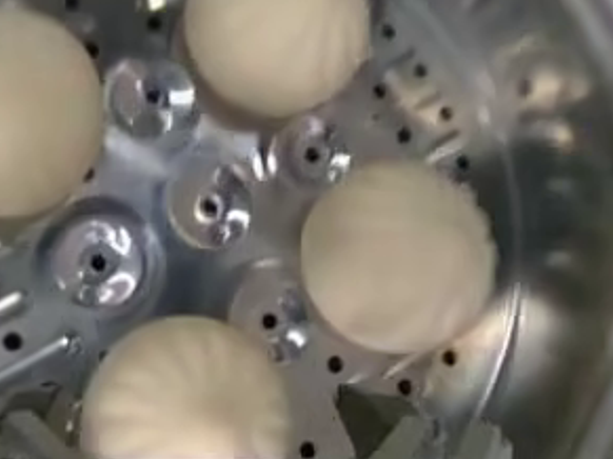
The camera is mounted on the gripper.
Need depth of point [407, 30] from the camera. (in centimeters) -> Somewhere near 32.6 cm.
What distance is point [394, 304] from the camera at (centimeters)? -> 25.4 cm, roughly.
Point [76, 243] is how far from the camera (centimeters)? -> The camera is 25.7 cm from point [76, 243].
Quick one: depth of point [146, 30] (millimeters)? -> About 287 mm from the camera.
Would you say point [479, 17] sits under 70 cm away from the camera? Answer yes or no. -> Yes
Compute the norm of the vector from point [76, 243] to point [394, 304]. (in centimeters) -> I get 12.1 cm.
